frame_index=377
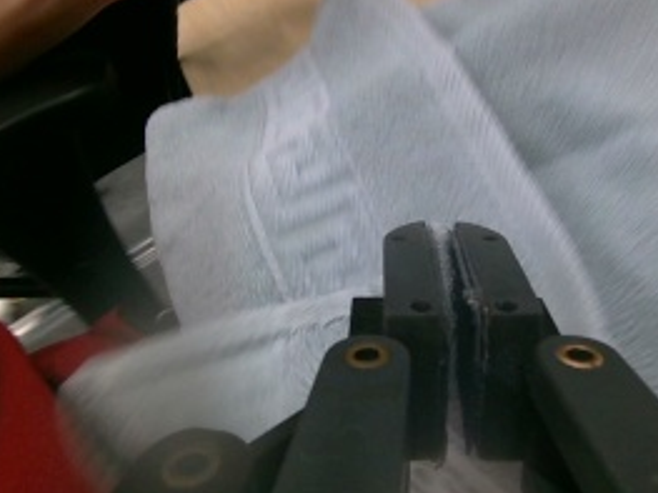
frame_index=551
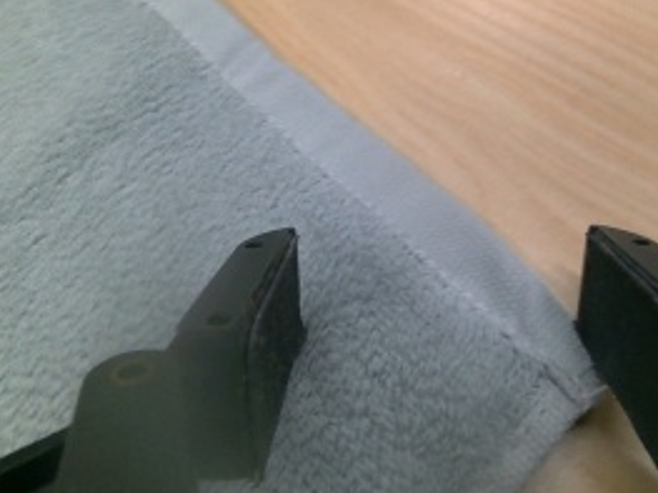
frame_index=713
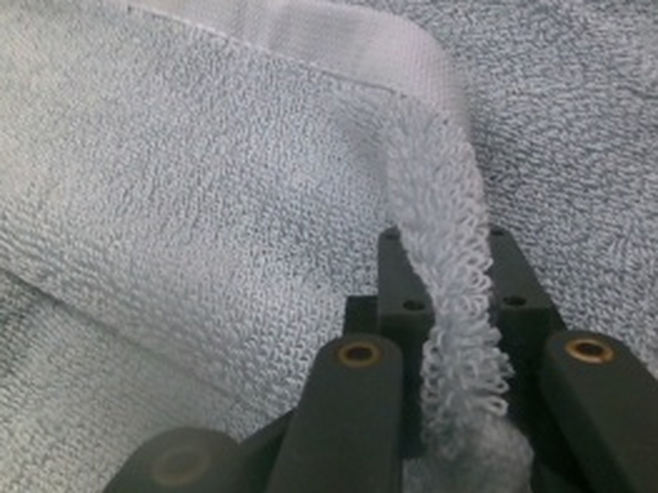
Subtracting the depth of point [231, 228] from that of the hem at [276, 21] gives 3.4cm.
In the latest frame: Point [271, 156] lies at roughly 13.4cm from the camera.
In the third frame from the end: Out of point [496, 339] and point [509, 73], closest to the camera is point [496, 339].
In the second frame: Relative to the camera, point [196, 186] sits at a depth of 13.2cm.
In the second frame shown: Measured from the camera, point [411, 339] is 9.5cm away.
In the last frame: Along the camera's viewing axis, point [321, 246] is 11.4cm out.
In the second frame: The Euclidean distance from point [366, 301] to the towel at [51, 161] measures 10.0cm.
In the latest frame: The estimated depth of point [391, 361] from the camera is 6.8cm.
